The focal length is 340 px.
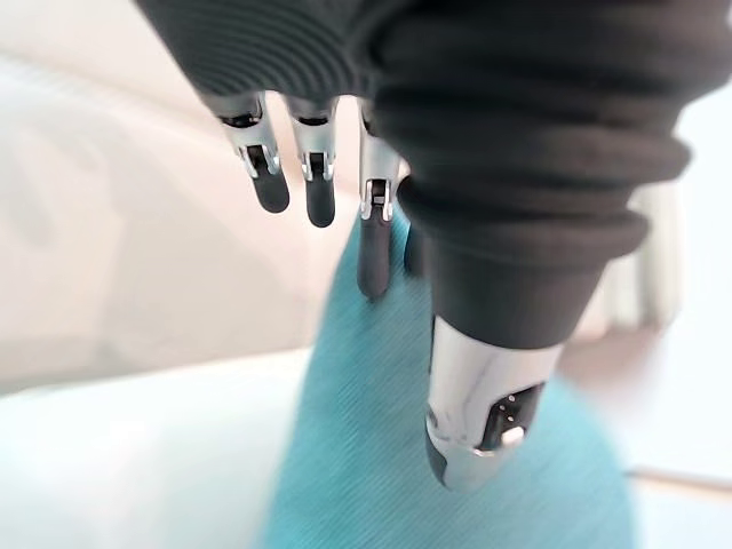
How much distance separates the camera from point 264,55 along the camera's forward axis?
61mm

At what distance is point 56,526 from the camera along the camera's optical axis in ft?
0.450

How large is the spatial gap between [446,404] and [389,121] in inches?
2.17

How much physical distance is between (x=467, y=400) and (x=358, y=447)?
0.186 feet

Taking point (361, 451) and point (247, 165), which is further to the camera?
point (247, 165)

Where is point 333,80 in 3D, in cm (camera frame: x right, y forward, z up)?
(-0.8, 6.4, 3.8)

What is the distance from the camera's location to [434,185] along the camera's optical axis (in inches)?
2.07

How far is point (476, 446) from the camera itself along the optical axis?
7.5cm

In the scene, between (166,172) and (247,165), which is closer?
(247,165)

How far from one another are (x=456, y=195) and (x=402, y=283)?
7.3cm

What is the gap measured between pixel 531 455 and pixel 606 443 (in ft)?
0.104

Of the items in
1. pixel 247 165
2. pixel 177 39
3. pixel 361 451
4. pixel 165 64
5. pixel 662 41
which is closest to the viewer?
pixel 662 41

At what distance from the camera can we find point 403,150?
5.3 centimetres

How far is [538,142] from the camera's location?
0.044 metres

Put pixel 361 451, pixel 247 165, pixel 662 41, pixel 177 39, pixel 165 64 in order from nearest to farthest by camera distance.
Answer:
pixel 662 41, pixel 177 39, pixel 361 451, pixel 247 165, pixel 165 64

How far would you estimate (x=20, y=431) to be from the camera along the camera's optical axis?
0.563ft

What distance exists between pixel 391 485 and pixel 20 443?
189 millimetres

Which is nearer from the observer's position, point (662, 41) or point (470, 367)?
point (662, 41)

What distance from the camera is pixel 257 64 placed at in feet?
0.212

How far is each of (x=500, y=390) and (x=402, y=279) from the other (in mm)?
64

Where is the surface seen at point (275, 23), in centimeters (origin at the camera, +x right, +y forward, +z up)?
(-1.5, 5.3, 4.0)

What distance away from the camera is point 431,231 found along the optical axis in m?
0.056

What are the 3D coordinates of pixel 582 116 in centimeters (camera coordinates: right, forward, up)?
(2.5, 4.2, 2.0)
